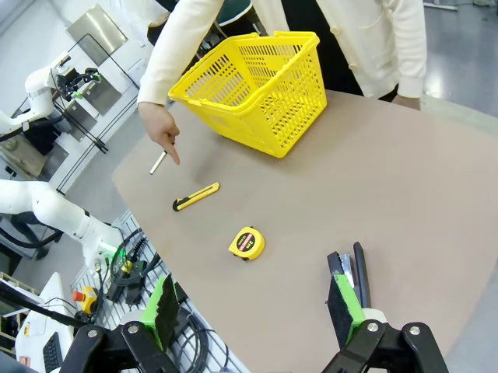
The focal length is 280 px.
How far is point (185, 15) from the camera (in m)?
0.541
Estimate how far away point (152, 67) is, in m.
0.566
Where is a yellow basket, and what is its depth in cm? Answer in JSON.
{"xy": [243, 88], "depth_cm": 81.1}
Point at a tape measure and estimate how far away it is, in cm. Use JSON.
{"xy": [247, 245], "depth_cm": 51.7}
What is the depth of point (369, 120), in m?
0.557
